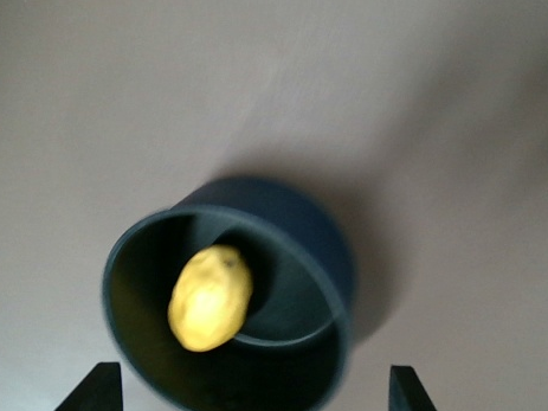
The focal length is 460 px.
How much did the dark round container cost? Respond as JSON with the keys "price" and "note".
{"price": null, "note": "The photo can't show what the container cost."}
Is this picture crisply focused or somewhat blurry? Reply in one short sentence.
The picture is somewhat blurry.
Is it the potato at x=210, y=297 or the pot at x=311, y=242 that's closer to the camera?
The pot.
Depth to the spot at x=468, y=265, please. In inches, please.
12.6 inches.
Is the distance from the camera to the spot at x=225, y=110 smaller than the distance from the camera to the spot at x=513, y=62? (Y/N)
N.
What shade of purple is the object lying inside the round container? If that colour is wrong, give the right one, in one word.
Yellow
